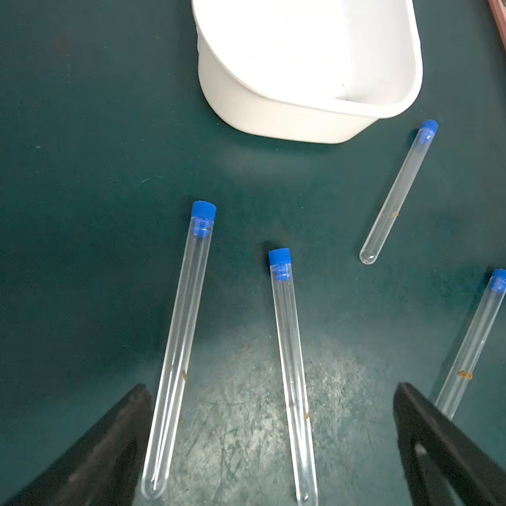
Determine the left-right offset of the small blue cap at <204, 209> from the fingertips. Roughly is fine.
4 cm to the left.
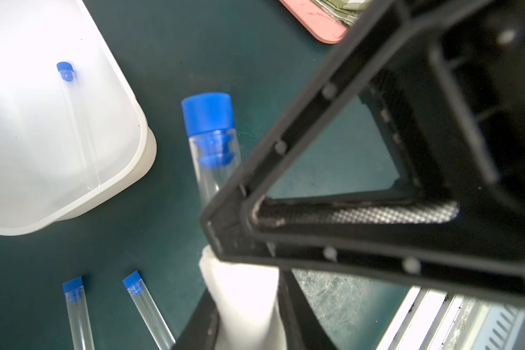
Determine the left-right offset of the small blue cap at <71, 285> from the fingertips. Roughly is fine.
19 cm to the left.
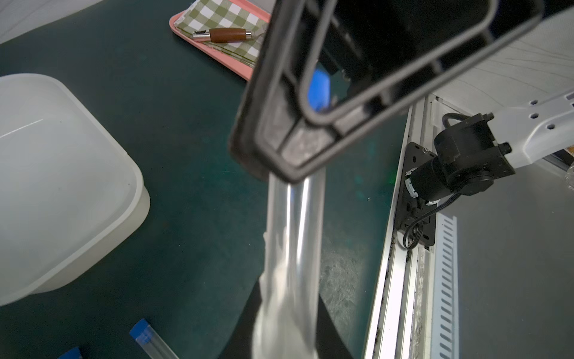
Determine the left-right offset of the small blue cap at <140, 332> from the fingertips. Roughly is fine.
15 cm to the left.
